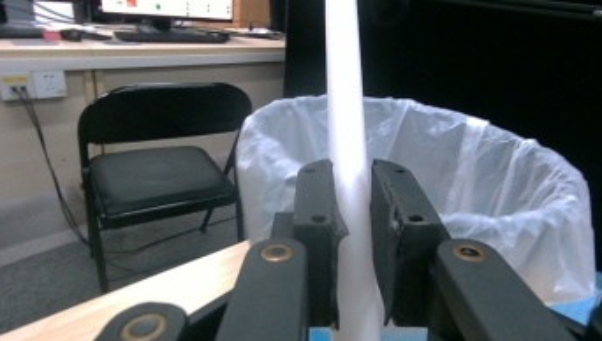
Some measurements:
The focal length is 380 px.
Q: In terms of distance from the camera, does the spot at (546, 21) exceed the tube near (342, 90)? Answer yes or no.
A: yes
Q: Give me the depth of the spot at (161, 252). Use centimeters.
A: 156.4 centimeters.
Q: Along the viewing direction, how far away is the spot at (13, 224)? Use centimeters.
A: The depth is 158.3 centimeters.
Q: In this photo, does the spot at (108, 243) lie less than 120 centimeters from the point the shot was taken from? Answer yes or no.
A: no
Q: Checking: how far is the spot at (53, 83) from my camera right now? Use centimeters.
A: I'd estimate 125.9 centimeters.
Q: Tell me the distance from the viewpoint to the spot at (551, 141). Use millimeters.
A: Estimated at 1146 millimeters.
